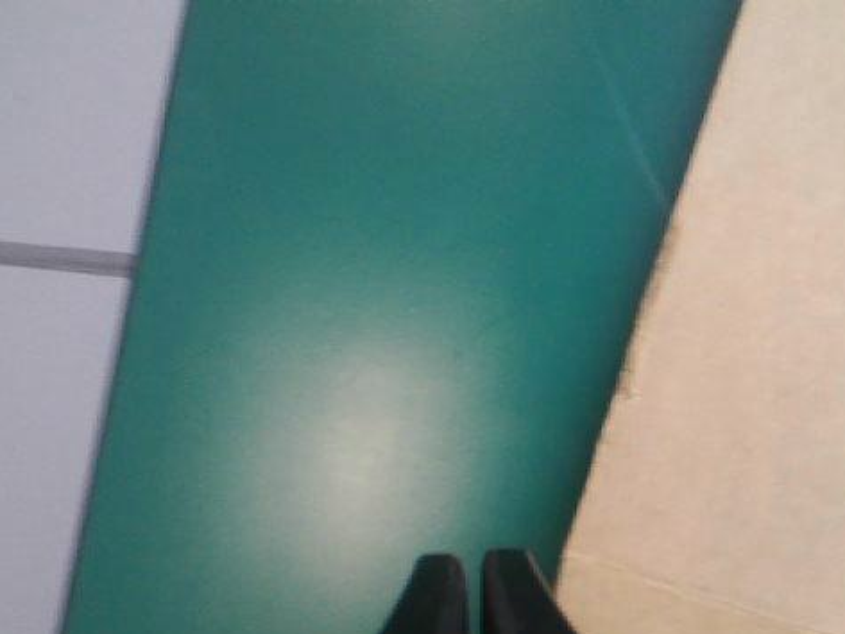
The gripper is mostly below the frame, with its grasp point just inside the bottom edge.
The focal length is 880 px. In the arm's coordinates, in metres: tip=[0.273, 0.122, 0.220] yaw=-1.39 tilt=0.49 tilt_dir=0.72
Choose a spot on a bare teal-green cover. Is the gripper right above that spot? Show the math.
Bare teal-green cover: at (344, 359)
Where the gripper would land: (594, 516)
Offset right in the image ≈ -0.076 m
Offset up in the image ≈ 0.048 m
Image right, in the arm's axes = (cos(yaw), sin(yaw)) = (cos(-1.39), sin(-1.39)) = (0.180, -0.984)
Image up, in the arm's axes = (-sin(yaw), cos(yaw)) = (0.984, 0.180)
Move = offset right × image right + offset up × image up = -0.076 × (0.180, -0.984) + 0.048 × (0.984, 0.180) = (0.034, 0.083) m
Goal = tip + move = (0.273, 0.122) + (0.034, 0.083) = (0.307, 0.205) m
Length of the move = √(0.034² + 0.083²) = 0.090 m
Lined up (within 0.02 m)? 0.090 ≥ 0.02, so no
